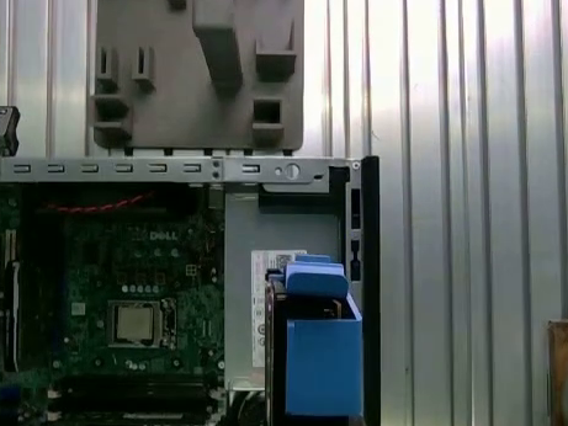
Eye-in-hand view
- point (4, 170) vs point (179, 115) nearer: Point (4, 170)
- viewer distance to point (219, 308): 46 centimetres
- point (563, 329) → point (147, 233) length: 42 centimetres
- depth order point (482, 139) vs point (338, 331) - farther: Point (482, 139)
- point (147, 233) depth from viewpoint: 46 centimetres
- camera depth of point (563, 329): 47 centimetres
